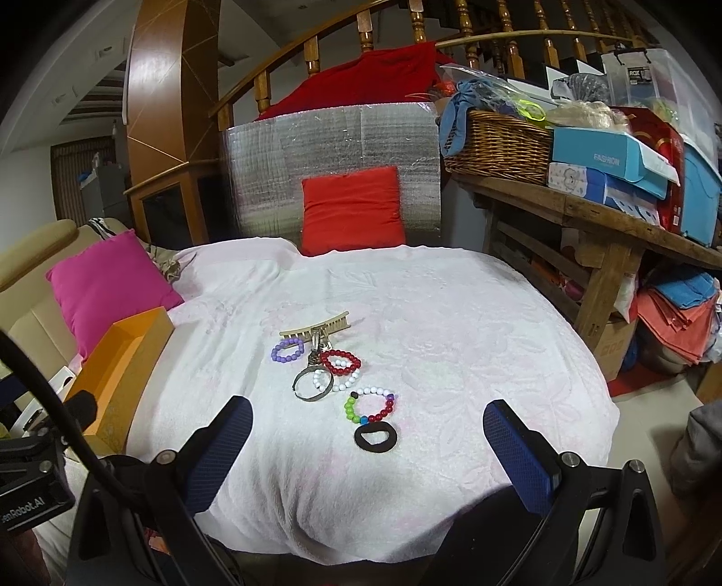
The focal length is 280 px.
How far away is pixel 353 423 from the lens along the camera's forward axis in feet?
1.084

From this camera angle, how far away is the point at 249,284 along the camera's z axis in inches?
29.17

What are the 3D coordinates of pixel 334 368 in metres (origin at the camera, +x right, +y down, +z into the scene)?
(-0.047, 0.074, 0.401)

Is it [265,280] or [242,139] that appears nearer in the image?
[265,280]

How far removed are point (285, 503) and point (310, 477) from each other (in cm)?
4.7

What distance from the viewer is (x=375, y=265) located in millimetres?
777

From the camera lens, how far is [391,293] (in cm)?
61.0

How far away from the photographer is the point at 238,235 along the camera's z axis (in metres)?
1.249

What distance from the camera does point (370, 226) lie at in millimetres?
1013

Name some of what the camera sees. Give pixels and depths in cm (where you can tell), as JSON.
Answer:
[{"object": "railing", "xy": [316, 50]}, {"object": "bracelets", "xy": [343, 369]}, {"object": "silver foil panel", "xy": [334, 140], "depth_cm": 100.8}]

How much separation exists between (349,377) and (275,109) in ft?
3.986

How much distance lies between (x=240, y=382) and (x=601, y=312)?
82.3 centimetres

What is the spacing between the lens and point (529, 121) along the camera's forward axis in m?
0.563

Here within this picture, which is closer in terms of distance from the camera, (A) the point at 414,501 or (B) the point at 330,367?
(A) the point at 414,501

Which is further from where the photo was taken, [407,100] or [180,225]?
[180,225]

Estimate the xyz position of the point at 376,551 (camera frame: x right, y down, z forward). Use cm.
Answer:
(1.3, 28.8, 25.1)

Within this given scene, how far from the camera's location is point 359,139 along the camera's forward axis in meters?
1.006

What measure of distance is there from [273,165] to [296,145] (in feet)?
0.458
